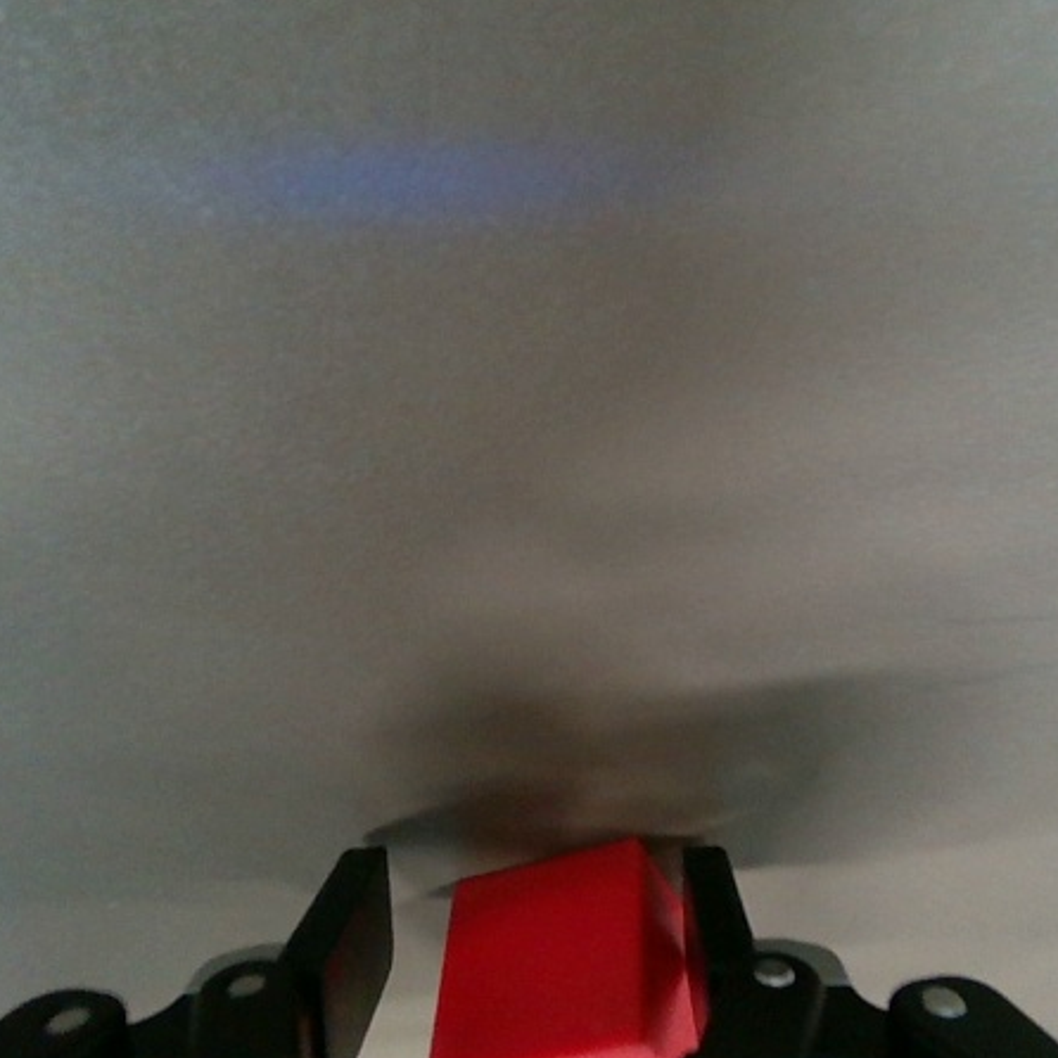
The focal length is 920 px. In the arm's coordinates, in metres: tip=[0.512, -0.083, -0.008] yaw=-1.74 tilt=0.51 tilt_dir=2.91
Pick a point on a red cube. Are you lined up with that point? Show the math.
Red cube: pixel (556, 978)
Going straight down, the gripper lands at: (536, 890)
Offset right in the image: about 0.005 m
Offset up in the image: about 0.017 m (measured in the arm's xy plane; from this camera angle, the point appears below the landing spot)
Image right, in the arm's axes = (cos(yaw), sin(yaw)) = (cos(-1.74), sin(-1.74)) = (-0.168, -0.986)
Image up, in the arm's axes = (-sin(yaw), cos(yaw)) = (0.986, -0.168)
Move = offset right * image right + offset up * image up = 0.005 * (-0.168, -0.986) + 0.017 * (0.986, -0.168) = (0.016, -0.008) m
Target = tip + move = (0.512, -0.083) + (0.016, -0.008) = (0.528, -0.091) m
Distance to move = sqrt(0.016^2 + (-0.008)^2) = 0.018 m
Lined up (within 0.02 m)? 0.018 < 0.02, so yes
